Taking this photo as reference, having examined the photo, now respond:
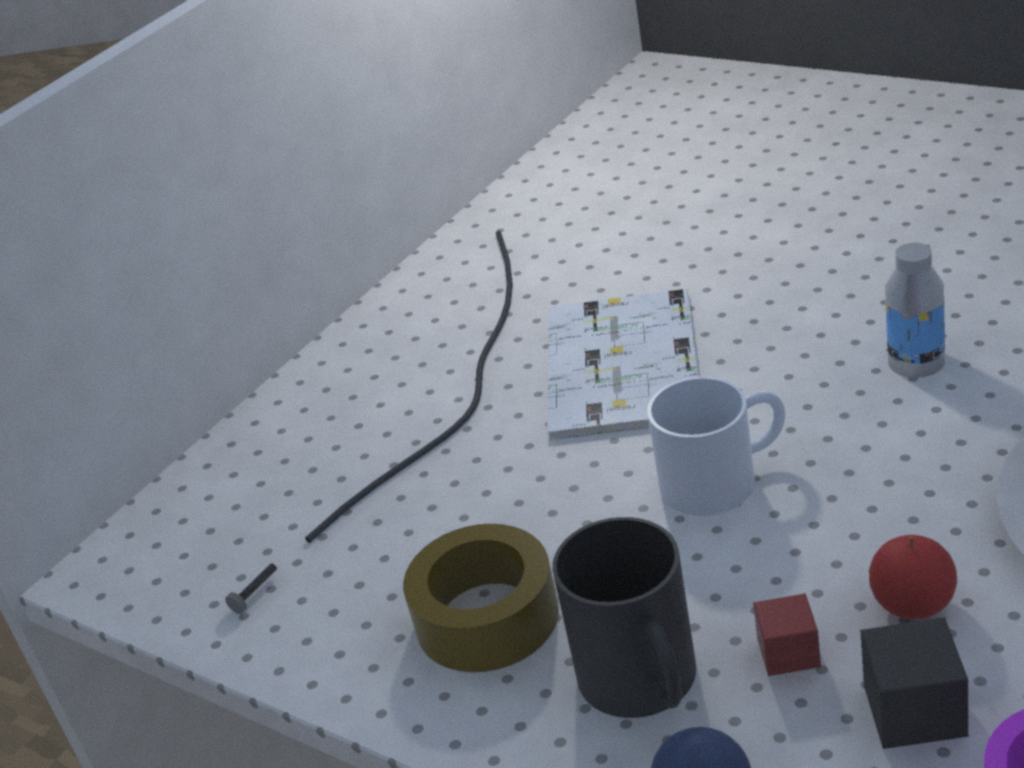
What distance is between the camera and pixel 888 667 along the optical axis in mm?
1003

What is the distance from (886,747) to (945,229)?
664 millimetres

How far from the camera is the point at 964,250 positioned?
148.3 cm

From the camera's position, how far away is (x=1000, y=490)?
3.851ft

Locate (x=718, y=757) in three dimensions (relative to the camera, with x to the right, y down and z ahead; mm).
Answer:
(131, 237, 962)

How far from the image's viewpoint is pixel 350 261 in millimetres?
1587

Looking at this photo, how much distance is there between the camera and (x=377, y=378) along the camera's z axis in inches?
58.47

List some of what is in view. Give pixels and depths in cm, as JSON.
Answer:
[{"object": "mug", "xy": [711, 457], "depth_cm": 120.5}]

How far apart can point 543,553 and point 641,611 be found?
6.25 inches

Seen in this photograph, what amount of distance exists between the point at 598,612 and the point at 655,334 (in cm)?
47.2

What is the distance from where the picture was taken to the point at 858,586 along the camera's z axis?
1147 millimetres

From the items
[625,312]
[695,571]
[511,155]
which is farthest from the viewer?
[511,155]

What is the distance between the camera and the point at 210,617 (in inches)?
49.13

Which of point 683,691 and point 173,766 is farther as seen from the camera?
point 173,766

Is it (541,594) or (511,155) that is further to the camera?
(511,155)

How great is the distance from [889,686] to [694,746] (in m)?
0.14

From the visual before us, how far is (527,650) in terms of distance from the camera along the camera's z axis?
1145 mm

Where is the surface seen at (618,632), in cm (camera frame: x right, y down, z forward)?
(7.2, 16.9, 103.2)
